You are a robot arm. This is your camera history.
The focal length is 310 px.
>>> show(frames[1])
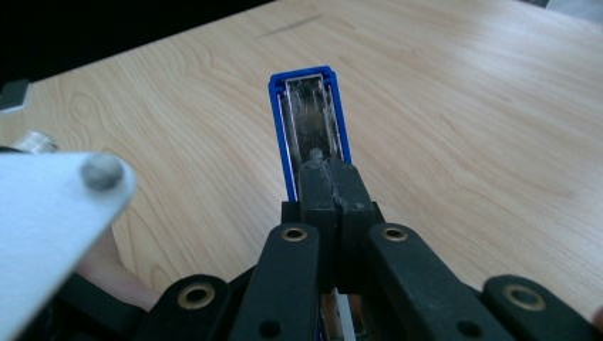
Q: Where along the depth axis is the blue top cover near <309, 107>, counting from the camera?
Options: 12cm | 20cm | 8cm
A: 12cm
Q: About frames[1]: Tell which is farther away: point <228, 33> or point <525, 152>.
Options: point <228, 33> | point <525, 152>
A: point <228, 33>
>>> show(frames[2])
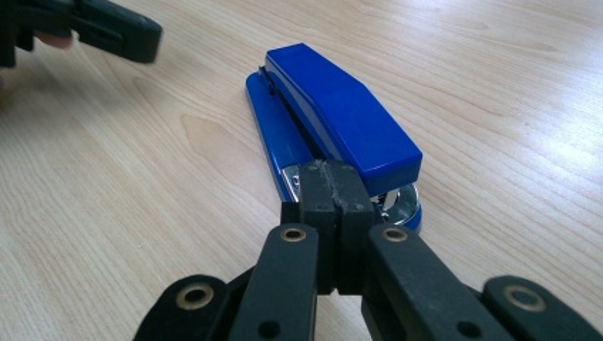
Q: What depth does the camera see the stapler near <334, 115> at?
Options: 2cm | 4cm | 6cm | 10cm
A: 10cm
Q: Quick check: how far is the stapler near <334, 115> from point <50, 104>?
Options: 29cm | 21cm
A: 21cm
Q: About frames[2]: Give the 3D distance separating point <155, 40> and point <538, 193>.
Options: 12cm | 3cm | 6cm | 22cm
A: 22cm
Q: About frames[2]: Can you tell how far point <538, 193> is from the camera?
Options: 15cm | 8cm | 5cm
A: 15cm
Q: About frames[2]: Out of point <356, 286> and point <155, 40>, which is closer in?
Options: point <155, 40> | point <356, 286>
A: point <356, 286>
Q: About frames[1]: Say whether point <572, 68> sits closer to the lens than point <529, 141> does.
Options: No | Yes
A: No
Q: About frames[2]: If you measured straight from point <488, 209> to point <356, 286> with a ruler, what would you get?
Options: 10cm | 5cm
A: 10cm
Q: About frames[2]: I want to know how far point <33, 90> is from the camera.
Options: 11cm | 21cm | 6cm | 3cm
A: 21cm
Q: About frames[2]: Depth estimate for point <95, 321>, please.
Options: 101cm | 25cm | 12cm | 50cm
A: 12cm
